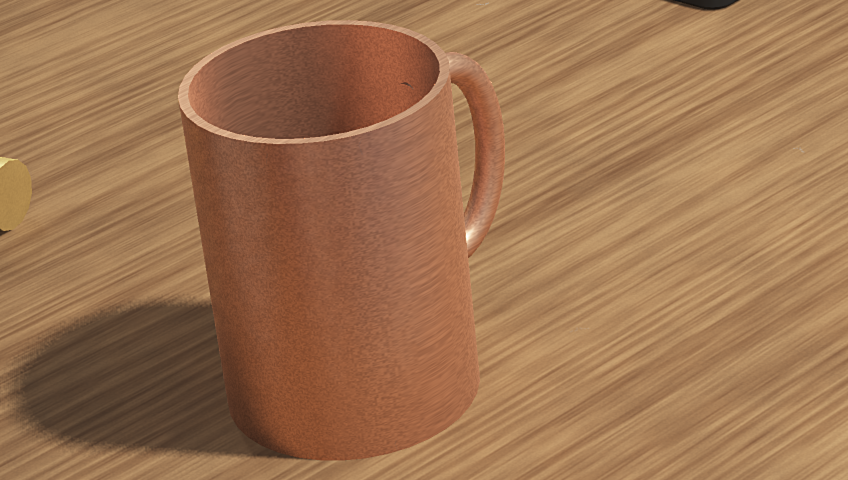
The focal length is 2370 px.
Prompt: How far into the scene is the surface at column 286, row 52, counting from the camera? A rough figure will do.
Response: 75 cm

Prompt: Who's closer to the camera, the surface at column 325, row 17 or the surface at column 370, row 224?
Response: The surface at column 370, row 224

Prompt: What's the 3D distance the surface at column 243, row 171 to the mug at column 341, row 231? A rough figure will do.
Response: 3 cm

Prompt: How much is the distance from the surface at column 701, row 111 to the surface at column 730, row 281? A rough figure will do.
Response: 13 cm

Prompt: I'd like the distance from the camera to the mug at column 341, row 231. A rough figure will do.
Response: 70 cm

Prompt: Given 40 cm, is the surface at column 730, row 281 nearer the camera than that?
Response: No

Prompt: How far away does the surface at column 243, row 171 sit from the point where this was shot? A rough figure will do.
Response: 69 cm

